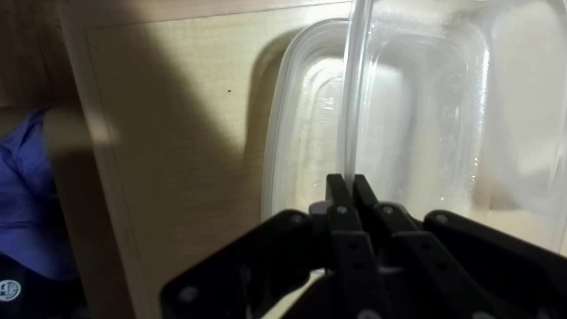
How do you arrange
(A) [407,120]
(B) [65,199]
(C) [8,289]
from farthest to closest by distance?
(C) [8,289] > (B) [65,199] > (A) [407,120]

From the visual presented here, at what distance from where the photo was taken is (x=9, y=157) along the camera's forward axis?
0.486 m

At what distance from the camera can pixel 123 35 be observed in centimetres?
28.4

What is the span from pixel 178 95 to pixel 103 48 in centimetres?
7.3

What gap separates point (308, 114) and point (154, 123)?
144mm

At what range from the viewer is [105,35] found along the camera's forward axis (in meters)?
0.283

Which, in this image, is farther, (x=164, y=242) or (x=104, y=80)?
(x=164, y=242)

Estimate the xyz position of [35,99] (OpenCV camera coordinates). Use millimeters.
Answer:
(-754, -184, 981)

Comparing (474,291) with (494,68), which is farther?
(494,68)

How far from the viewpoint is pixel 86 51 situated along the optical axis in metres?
0.284

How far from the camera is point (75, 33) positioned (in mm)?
280

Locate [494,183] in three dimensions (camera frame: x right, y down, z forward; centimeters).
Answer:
(22.5, 2.5, 35.1)

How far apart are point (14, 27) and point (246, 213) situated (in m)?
1.052

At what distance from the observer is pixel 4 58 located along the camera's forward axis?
3.115 feet

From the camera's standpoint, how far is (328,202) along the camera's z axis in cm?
14.5

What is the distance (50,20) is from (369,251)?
1.186 metres

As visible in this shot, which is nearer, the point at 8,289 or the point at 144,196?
the point at 144,196

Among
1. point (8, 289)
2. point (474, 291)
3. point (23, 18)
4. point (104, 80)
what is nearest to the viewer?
point (474, 291)

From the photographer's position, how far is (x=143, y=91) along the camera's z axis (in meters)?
0.296

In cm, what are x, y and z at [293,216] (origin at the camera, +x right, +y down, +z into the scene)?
(0.3, 2.1, 12.0)

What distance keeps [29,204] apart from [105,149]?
25.6 cm

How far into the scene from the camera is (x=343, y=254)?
0.093 metres

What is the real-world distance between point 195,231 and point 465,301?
28.9 centimetres
